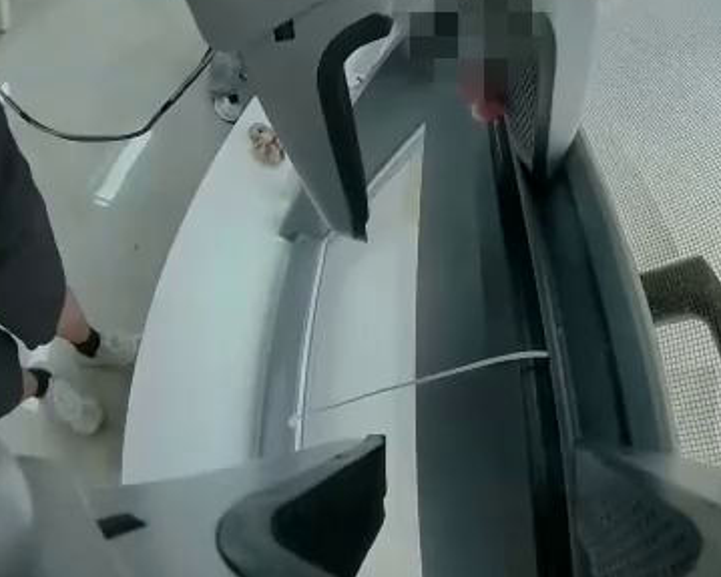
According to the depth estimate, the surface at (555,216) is 0.092 m from the camera.
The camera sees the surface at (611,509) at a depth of 0.041 m.
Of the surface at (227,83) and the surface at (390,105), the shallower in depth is the surface at (390,105).
